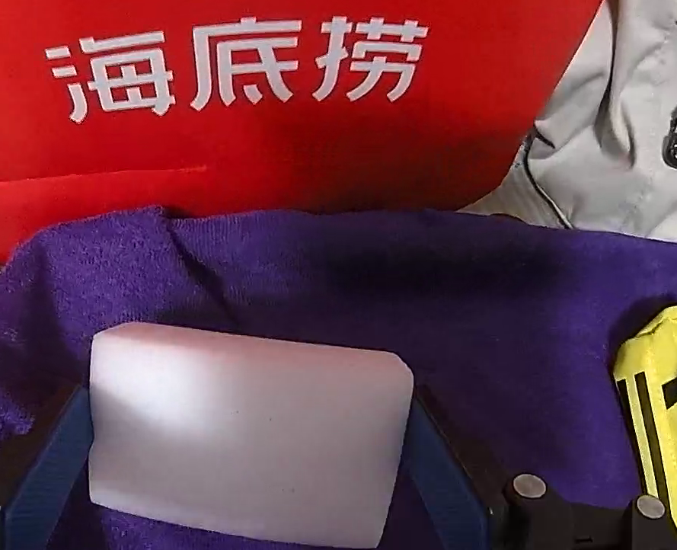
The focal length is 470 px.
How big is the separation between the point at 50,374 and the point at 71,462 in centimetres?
5.0

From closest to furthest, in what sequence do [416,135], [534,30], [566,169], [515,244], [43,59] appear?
[43,59] → [534,30] → [416,135] → [515,244] → [566,169]

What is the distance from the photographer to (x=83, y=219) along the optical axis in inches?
5.46

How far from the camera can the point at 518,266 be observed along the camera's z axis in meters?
0.176

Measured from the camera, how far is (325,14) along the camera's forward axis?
0.098 m

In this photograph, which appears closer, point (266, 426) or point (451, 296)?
point (266, 426)

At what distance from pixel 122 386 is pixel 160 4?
0.090 metres

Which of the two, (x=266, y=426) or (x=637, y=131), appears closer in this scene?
(x=266, y=426)

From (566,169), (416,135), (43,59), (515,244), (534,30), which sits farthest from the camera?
(566,169)

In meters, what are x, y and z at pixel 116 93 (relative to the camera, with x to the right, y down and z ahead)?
(-0.054, -0.046, 0.102)

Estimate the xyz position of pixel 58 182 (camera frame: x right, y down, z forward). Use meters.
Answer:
(-0.086, -0.029, 0.125)

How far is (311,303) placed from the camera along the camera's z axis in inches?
6.51

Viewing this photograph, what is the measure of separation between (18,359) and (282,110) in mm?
104

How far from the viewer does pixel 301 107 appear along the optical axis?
123 millimetres

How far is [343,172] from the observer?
15.2 centimetres

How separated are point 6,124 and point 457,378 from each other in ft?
0.563

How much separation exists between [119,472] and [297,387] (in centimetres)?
5.1

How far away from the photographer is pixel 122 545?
11.9 cm

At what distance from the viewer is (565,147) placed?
0.674 feet

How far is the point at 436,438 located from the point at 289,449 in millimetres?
35

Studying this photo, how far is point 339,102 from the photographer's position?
0.409ft

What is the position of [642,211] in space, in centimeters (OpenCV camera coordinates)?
(14.8, -2.8, 18.9)
